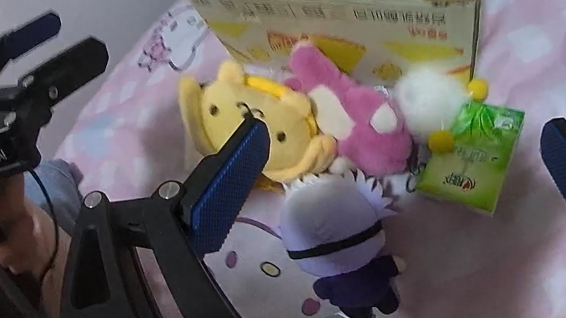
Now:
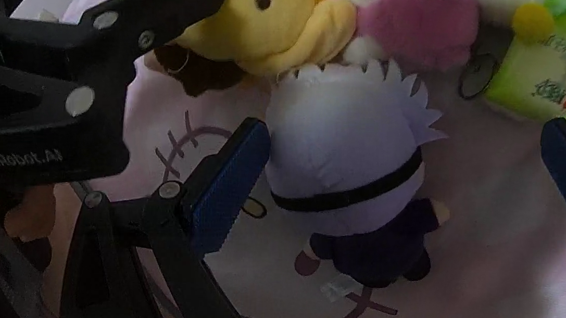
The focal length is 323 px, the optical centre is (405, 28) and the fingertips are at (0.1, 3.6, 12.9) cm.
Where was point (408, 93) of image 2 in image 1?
[370, 188]
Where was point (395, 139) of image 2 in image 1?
[364, 213]
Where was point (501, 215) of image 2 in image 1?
[441, 264]
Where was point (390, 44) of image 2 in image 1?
[357, 161]
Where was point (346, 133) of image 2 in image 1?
[335, 209]
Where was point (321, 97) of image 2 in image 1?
[317, 188]
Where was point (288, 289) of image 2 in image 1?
out of view
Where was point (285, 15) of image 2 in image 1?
[293, 144]
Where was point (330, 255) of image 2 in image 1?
[327, 293]
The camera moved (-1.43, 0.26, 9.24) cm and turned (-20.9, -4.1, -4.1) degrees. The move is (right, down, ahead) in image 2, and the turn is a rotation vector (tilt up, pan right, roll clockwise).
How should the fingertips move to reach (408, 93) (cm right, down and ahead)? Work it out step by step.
In image 1: (370, 188)
Lens distortion: too large to triangulate
Depth ~ 12.4 cm
Right of the camera = (x - centre x) * depth / focal length = (408 - 405) * 12.4 / 323 = 0.1 cm
Down from the camera = (y - centre y) * depth / focal length = (93 - 28) * 12.4 / 323 = 2.5 cm
From the fingertips = (right, down, depth) - fingertips = (0.1, 2.5, 12.4) - (0.1, 3.6, 12.9) = (0.0, -1.1, -0.5) cm
Would closing now pinch that exact spot? maybe
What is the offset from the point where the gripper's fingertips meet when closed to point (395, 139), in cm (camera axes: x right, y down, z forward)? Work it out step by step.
In image 1: (364, 213)
Lens distortion: too large to triangulate
Depth ~ 11.1 cm
Right of the camera ~ -0.4 cm
Down from the camera ~ 4.0 cm
From the fingertips = (right, down, depth) - fingertips = (-0.4, 4.0, 11.1) - (0.1, 3.6, 12.9) = (-0.5, 0.4, -1.8) cm
Would closing now pinch that exact spot? yes
